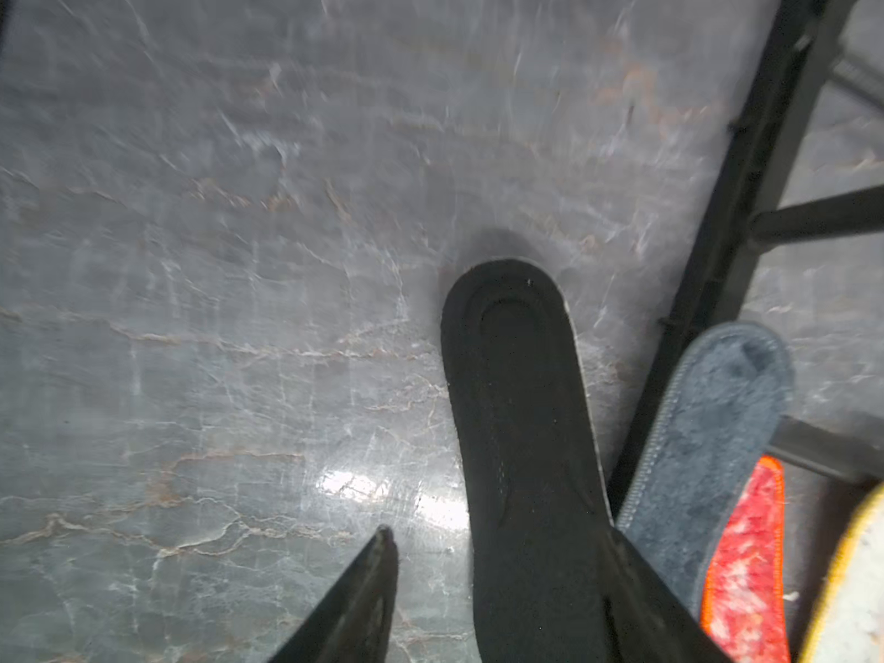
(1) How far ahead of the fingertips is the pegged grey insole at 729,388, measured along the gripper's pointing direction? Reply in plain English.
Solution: The remaining forward travel before the fingers are even with the pegged grey insole at 729,388 is 7.9 cm.
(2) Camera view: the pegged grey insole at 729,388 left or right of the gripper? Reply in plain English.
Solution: To center on the pegged grey insole at 729,388, the arm must translate right.
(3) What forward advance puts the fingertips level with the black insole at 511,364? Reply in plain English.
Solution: The axial distance from the jaws to the black insole at 511,364 is 9.2 cm.
